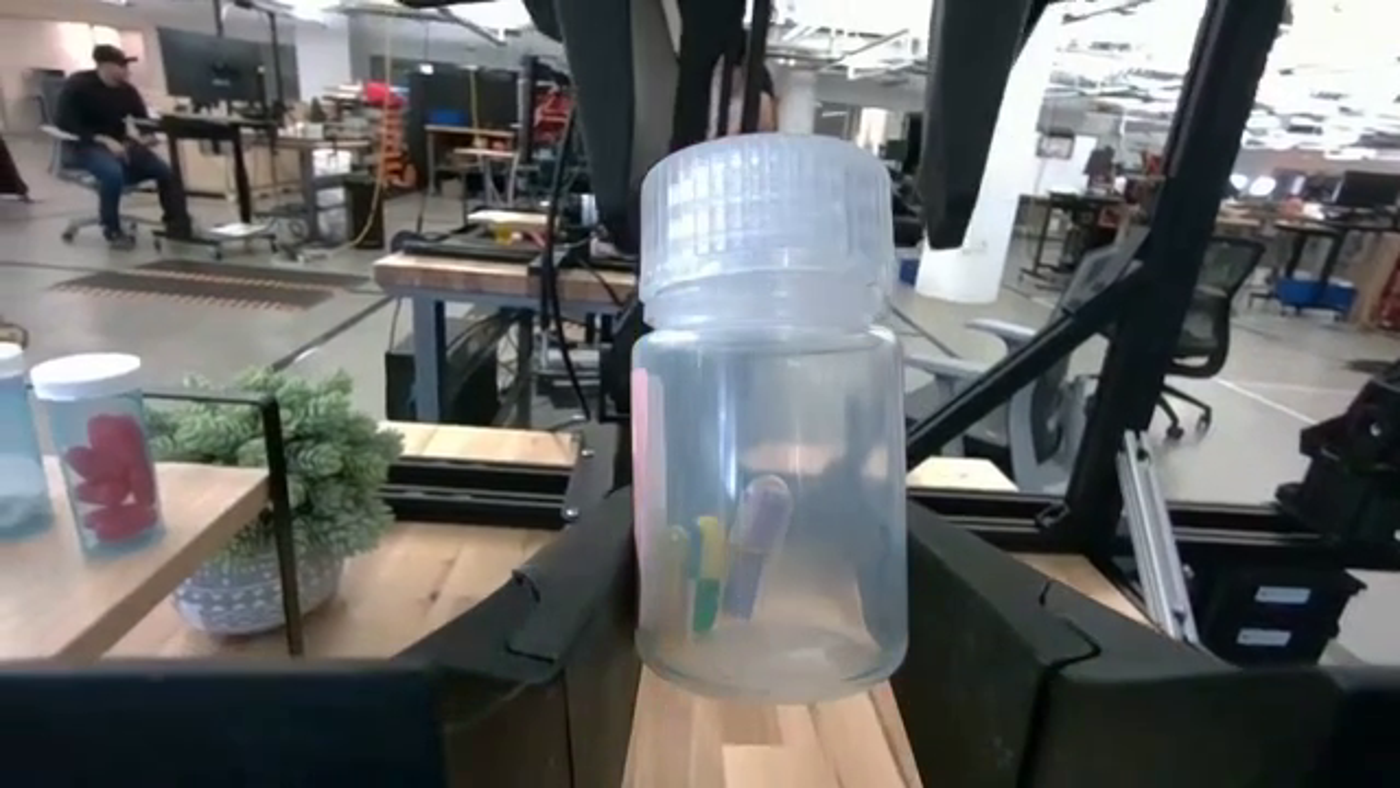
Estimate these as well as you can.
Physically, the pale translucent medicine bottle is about 2.5 inches in length.
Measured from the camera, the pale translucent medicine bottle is 3.2 inches away.
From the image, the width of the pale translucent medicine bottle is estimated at 1.3 inches.
